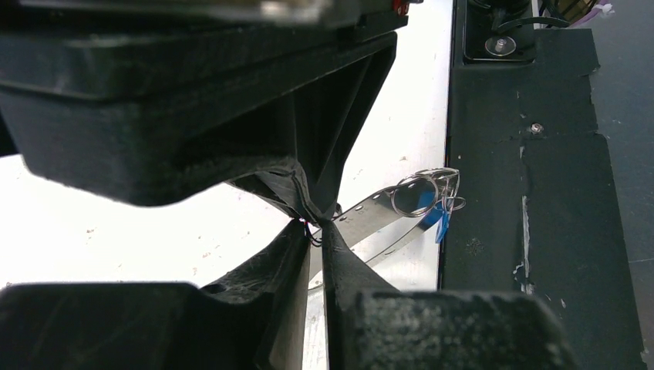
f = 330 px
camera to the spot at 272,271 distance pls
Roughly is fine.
That's 9 cm.

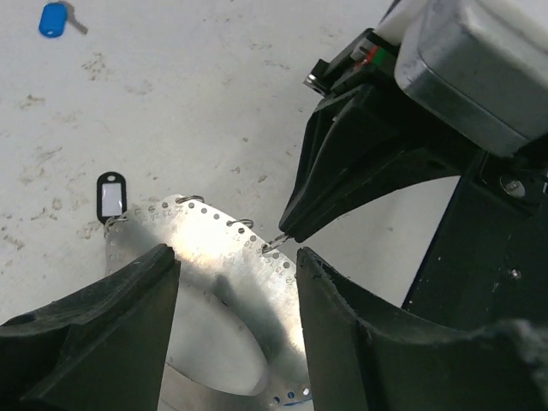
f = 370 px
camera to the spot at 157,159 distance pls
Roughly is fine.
That's 31 cm.

